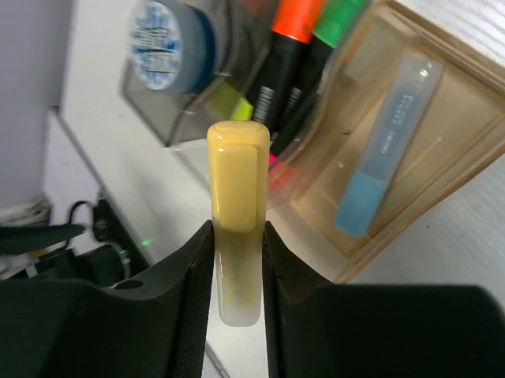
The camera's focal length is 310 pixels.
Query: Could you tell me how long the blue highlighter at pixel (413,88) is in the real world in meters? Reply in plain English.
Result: close to 0.118m
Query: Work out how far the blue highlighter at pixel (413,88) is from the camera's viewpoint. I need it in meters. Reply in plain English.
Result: Around 0.183m.
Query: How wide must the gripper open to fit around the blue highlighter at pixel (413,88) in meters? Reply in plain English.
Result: 0.023m or so.
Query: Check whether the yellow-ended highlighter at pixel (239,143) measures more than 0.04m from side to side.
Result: no
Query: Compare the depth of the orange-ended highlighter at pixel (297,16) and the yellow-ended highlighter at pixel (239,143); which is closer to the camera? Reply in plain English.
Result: That's the yellow-ended highlighter.
